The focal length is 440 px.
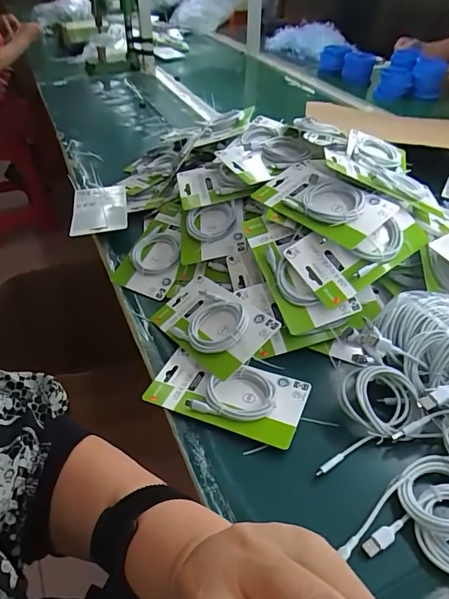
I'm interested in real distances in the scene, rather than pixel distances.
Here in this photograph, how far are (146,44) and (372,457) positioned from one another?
1.836m

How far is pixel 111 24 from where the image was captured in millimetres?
2085

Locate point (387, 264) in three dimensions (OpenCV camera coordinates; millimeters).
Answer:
(210, -44, 582)

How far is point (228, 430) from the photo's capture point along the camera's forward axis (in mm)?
481

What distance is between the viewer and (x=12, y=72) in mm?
1929

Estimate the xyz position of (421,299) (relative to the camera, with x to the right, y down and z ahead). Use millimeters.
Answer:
(233, 0, 530)

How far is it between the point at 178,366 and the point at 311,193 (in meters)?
0.302

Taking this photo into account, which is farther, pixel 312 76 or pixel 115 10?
pixel 115 10

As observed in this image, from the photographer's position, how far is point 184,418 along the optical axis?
501 mm

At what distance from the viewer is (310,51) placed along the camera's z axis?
1.767m

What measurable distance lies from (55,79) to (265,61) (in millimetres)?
864

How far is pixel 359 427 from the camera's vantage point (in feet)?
1.606

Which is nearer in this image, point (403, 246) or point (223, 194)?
point (403, 246)

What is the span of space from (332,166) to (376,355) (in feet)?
0.901

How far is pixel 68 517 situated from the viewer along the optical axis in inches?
12.13

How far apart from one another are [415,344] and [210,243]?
0.319 m

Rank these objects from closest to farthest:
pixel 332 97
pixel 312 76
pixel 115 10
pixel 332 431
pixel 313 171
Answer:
pixel 332 431
pixel 313 171
pixel 332 97
pixel 312 76
pixel 115 10

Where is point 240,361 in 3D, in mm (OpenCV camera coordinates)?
(19, 74, 522)

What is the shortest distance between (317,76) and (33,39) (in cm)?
123.0

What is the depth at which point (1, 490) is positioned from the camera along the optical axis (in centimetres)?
27.4

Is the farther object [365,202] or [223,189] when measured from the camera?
[223,189]

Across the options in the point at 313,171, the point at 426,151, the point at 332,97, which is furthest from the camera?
the point at 332,97

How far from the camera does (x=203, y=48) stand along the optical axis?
7.683 feet
